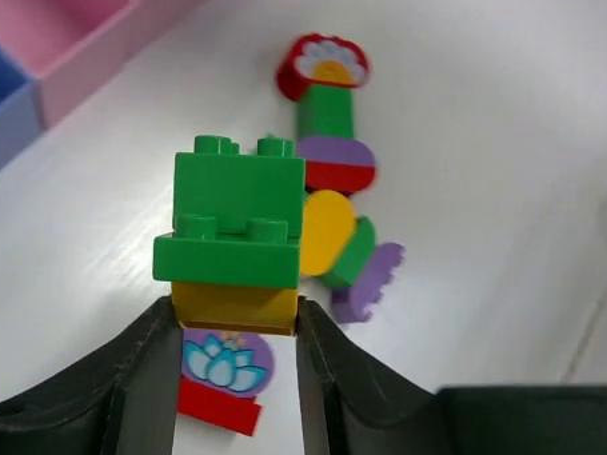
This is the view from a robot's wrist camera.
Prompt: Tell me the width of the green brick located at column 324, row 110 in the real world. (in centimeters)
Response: Maybe 4.0 centimeters.

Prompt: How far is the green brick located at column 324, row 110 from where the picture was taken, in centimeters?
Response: It's roughly 36.5 centimeters from the lens.

